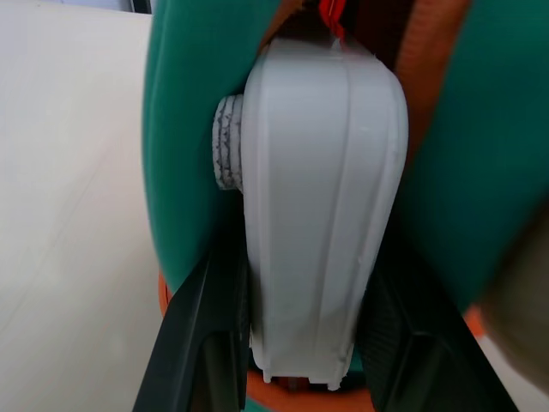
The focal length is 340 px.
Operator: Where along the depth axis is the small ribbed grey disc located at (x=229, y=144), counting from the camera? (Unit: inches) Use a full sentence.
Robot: The image puts the small ribbed grey disc located at (x=229, y=144) at a depth of 2.4 in.
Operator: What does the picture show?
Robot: A close-up of a white plastic case with a ribbed grey disc on its side, between black gripper jaws and green and orange material, with a pale surface at the left.
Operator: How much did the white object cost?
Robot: Can't tell from the photo.
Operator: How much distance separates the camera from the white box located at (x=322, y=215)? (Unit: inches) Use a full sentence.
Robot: The range from the camera to the white box located at (x=322, y=215) is 2.2 in.
